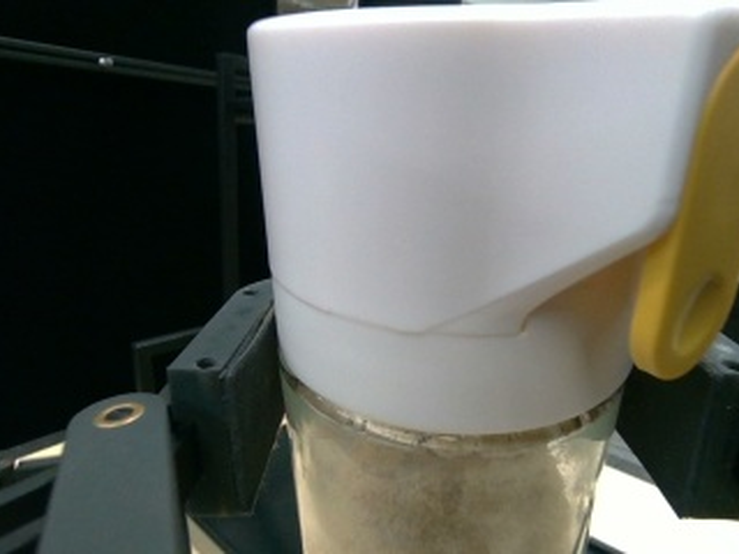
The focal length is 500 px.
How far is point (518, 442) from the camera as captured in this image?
60 millimetres

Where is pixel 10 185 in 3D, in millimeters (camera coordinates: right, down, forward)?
(-670, -171, 973)

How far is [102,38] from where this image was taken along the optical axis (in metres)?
1.076

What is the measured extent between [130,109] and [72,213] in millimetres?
264

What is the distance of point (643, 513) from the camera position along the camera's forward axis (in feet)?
1.205

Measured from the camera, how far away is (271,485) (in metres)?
0.435

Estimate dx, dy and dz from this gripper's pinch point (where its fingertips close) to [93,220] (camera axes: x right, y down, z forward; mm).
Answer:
(-605, -128, 995)

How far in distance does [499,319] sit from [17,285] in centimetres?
117.7

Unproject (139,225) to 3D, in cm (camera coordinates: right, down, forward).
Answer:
(-53.1, -12.1, 119.4)

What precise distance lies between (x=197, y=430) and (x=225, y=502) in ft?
0.041

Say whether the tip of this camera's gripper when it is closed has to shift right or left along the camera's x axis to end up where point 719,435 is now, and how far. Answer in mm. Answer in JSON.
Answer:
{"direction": "right", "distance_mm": 34}

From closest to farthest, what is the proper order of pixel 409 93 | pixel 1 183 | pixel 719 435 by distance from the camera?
pixel 409 93
pixel 719 435
pixel 1 183

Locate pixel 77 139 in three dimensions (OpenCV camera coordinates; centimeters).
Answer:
(-59.6, -28.2, 105.7)

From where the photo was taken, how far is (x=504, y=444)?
0.196ft

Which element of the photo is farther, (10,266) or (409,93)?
(10,266)

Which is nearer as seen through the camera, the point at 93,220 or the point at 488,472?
the point at 488,472

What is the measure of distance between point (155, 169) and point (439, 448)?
128.3 cm

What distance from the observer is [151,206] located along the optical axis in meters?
1.208

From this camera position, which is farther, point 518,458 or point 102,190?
point 102,190

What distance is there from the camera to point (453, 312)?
53mm

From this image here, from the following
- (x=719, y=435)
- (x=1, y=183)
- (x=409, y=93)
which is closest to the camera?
(x=409, y=93)

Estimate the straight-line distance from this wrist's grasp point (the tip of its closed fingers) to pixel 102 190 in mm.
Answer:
1178

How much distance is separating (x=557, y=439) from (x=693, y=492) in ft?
0.091

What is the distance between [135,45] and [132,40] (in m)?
0.010

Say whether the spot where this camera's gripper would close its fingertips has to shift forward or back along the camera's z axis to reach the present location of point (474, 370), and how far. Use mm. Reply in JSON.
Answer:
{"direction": "back", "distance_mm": 56}

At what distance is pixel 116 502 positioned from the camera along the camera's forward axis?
54mm

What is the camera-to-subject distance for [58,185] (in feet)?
3.418
